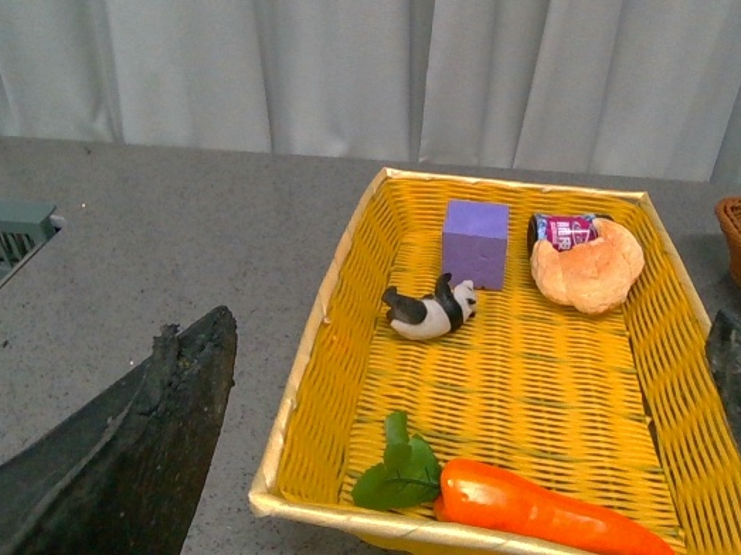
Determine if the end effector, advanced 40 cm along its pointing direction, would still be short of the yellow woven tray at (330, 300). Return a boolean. False
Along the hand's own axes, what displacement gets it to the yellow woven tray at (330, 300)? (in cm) 7.1 cm left, 18.8 cm down, 25.1 cm forward
